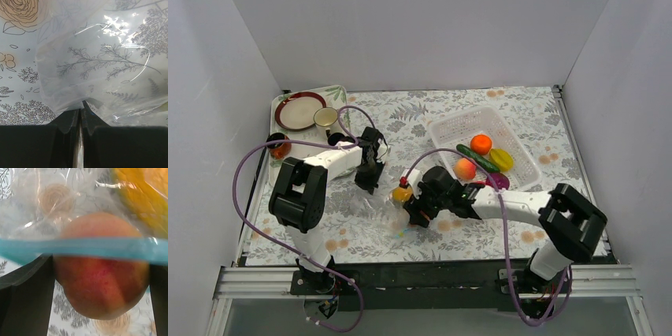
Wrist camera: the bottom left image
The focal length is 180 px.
the yellow-orange fake fruit near (155, 191) vs the red-orange fake peach near (101, 277) gripper proximity: red-orange fake peach
